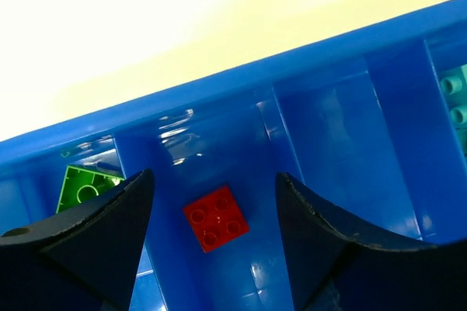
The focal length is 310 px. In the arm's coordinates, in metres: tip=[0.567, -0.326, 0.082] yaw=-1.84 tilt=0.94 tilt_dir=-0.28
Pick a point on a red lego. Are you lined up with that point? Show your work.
Red lego: at (215, 219)
Where the gripper would land, going straight down: (216, 171)
Error right in the picture ≈ 0.000 m
Error up in the picture ≈ -0.029 m
Picture right, in the arm's axes = (cos(yaw), sin(yaw)) = (cos(-1.84), sin(-1.84)) = (-0.266, -0.964)
Picture up, in the arm's axes = (-sin(yaw), cos(yaw)) = (0.964, -0.266)
Move = error right × picture right + error up × picture up = 0.000 × (-0.266, -0.964) + (-0.029) × (0.964, -0.266) = (-0.028, 0.008) m
New position = tip + move = (0.567, -0.326) + (-0.028, 0.008) = (0.539, -0.318) m
Length of the move = √((-0.028)² + 0.008²) = 0.029 m
Lined up (within 0.02 m)? 0.029 ≥ 0.02, so no
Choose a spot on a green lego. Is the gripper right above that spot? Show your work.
Green lego: at (84, 184)
Where the gripper would land, going straight down: (216, 171)
Error right in the picture ≈ -0.081 m
Error up in the picture ≈ -0.008 m
Picture right, in the arm's axes = (cos(yaw), sin(yaw)) = (cos(-1.84), sin(-1.84)) = (-0.266, -0.964)
Picture up, in the arm's axes = (-sin(yaw), cos(yaw)) = (0.964, -0.266)
Move = error right × picture right + error up × picture up = -0.081 × (-0.266, -0.964) + (-0.008) × (0.964, -0.266) = (0.014, 0.080) m
New position = tip + move = (0.567, -0.326) + (0.014, 0.080) = (0.581, -0.246) m
Length of the move = √(0.014² + 0.080²) = 0.081 m
Lined up (within 0.02 m)? 0.081 ≥ 0.02, so no
